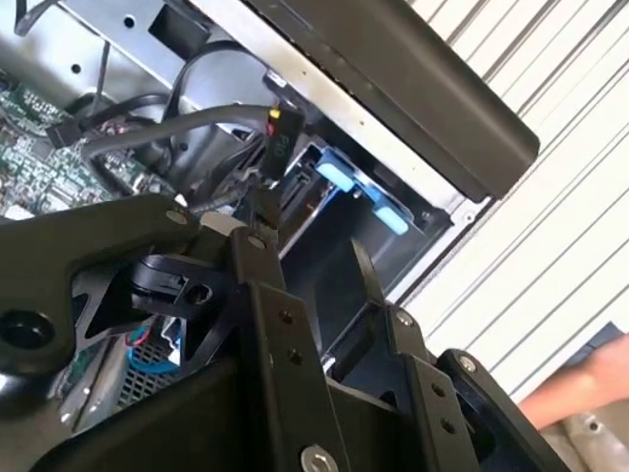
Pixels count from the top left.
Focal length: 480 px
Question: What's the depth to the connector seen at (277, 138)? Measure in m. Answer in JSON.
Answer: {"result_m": 0.154}

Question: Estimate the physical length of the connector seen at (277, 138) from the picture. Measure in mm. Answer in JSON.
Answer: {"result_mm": 23}

